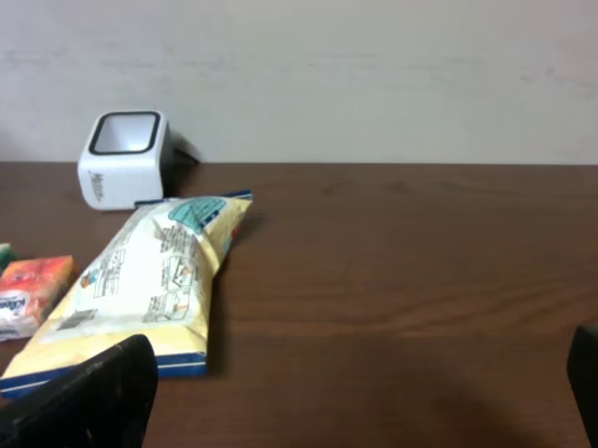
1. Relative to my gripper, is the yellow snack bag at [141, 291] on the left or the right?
left
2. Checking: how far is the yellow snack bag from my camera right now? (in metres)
0.306
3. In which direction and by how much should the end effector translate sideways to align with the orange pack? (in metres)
0.257 to the left
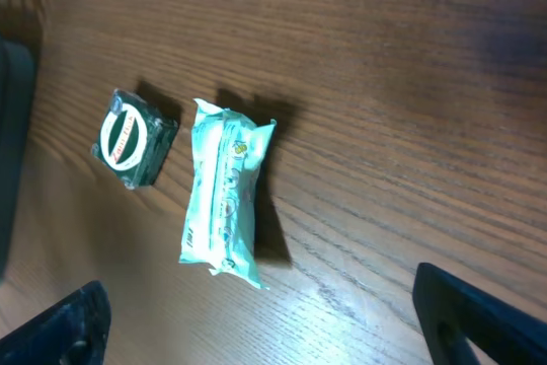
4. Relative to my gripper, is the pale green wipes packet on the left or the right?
left
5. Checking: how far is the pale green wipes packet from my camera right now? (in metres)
0.199
